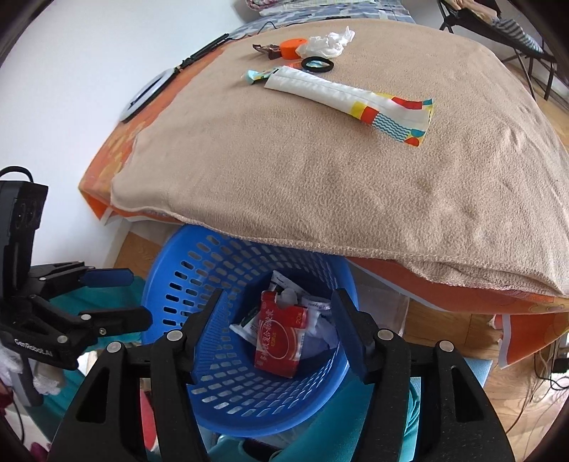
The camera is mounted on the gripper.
estimated depth of the small striped wrapper at column 261, row 74 ... 23 cm
more remote of the round blue basket at column 248, row 355 and point column 386, row 157 ... the round blue basket at column 248, row 355
front-most of the tan blanket at column 320, row 170, the red carton at column 280, row 337 ... the tan blanket
distance camera to the orange cap at column 292, row 48 ... 23 cm
camera depth of point column 286, row 265 ... 38 cm
farther object (point column 221, row 400 | point column 216, row 304) ... point column 221, row 400
